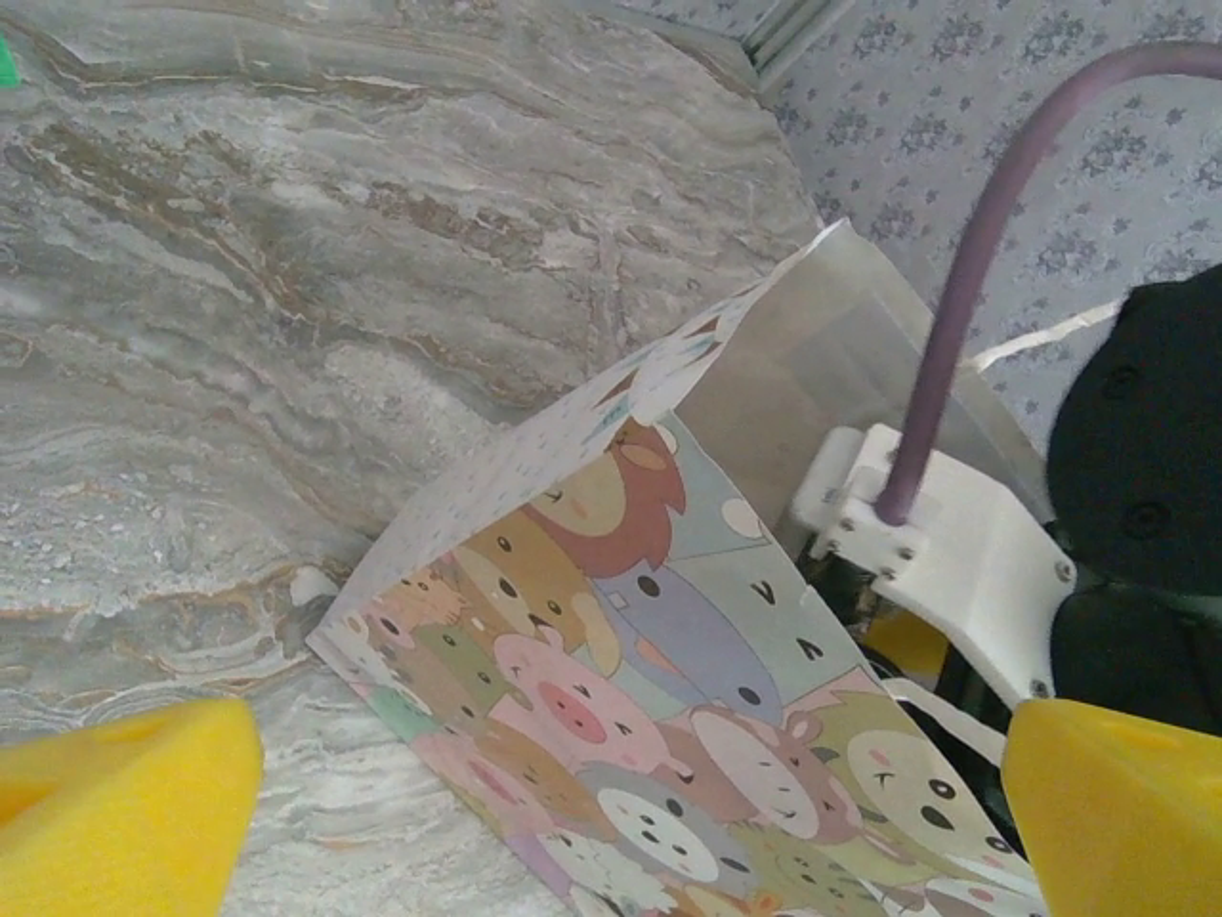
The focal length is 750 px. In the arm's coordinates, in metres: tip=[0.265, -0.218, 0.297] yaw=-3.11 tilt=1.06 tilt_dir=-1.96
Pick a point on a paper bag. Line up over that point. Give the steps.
Paper bag: pixel (583, 625)
Where the gripper would land: (222, 809)
Gap right in the image ≈ 0.047 m
Gap up in the image ≈ 0.041 m
Image right, in the arm's axes = (cos(yaw), sin(yaw)) = (cos(-3.11), sin(-3.11)) = (-1.000, -0.032)
Image up, in the arm's axes = (-sin(yaw), cos(yaw)) = (0.032, -1.000)
Move = gap right × image right + gap up × image up = 0.047 × (-1.000, -0.032) + 0.041 × (0.032, -1.000) = (-0.046, -0.043) m
Target = tip + move = (0.265, -0.218) + (-0.046, -0.043) = (0.219, -0.261) m
Distance to move = √((-0.046)² + (-0.043)²) = 0.063 m
Lined up before moving (within 0.02 m)? 0.063 ≥ 0.02, so no
